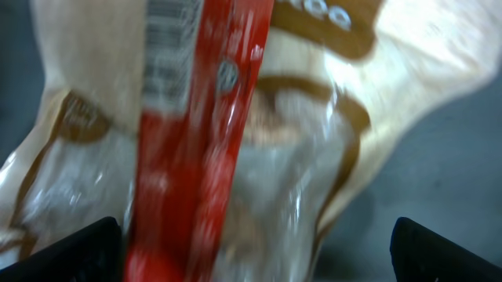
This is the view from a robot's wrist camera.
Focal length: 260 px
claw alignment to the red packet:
1.5 cm left, 6.6 cm up.
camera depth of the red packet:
8.9 cm.
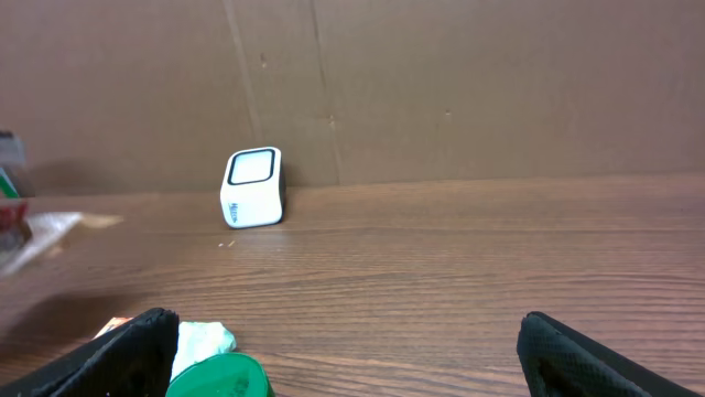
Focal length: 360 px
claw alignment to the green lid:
7.2 cm left, 11.1 cm down.
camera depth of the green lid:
20.9 cm.
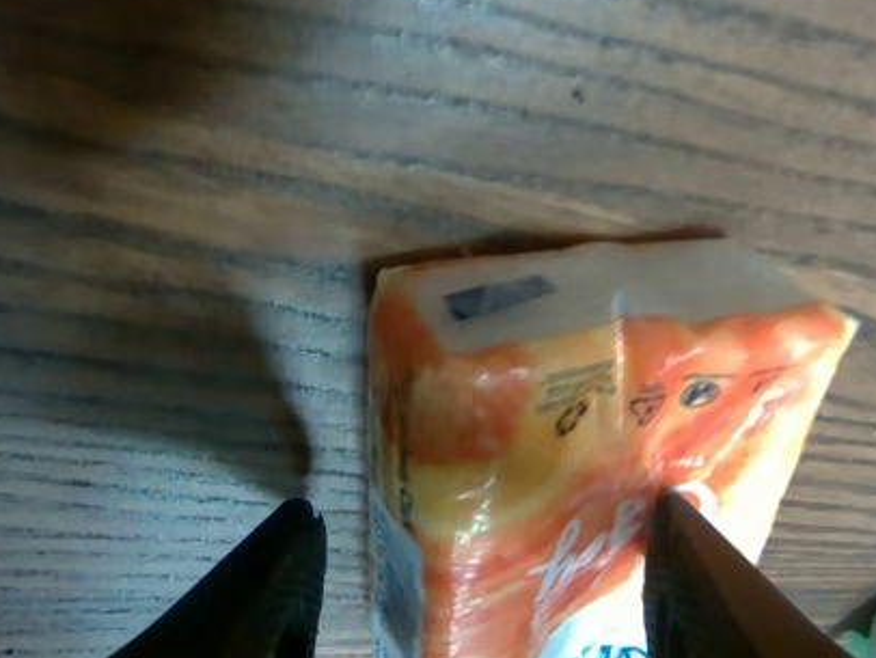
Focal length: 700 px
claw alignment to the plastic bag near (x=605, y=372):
1.5 cm right, 3.2 cm up.
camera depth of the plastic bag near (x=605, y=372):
7.4 cm.
